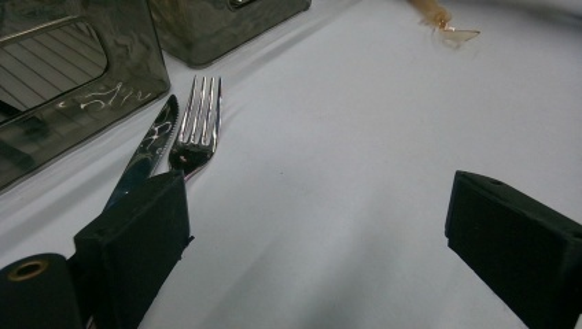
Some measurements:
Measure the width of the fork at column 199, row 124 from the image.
2.3 centimetres
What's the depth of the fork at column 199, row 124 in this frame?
18.2 centimetres
